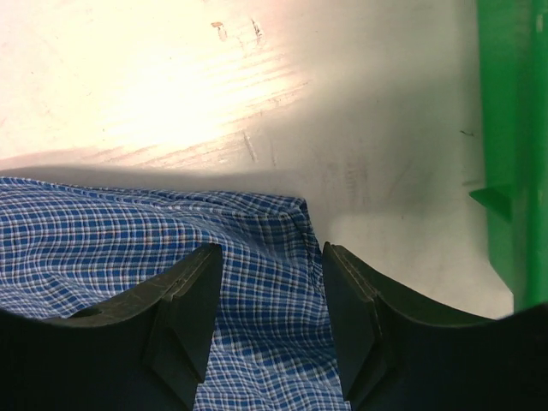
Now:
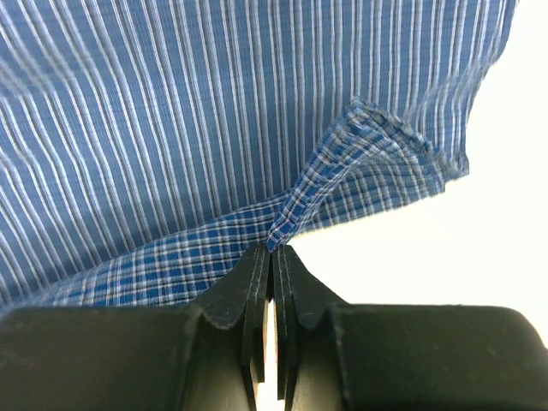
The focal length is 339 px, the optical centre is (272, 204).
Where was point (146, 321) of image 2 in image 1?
on the gripper
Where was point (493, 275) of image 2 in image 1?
out of view
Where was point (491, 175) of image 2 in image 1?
out of view
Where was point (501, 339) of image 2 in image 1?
on the gripper
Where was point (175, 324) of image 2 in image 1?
on the gripper
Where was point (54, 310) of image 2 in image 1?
on the gripper
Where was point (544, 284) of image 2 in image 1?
out of view
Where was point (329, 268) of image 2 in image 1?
out of view
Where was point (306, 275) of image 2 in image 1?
on the gripper
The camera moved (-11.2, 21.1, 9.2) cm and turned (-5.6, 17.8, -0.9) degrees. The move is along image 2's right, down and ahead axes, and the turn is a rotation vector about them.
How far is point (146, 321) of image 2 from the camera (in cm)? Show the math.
Match in image 1: it moves with the camera, so can't triangulate
Depth ≈ 3.2 cm
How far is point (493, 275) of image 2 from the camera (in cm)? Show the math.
Match in image 1: out of view, so can't triangulate
Depth ≈ 23.4 cm
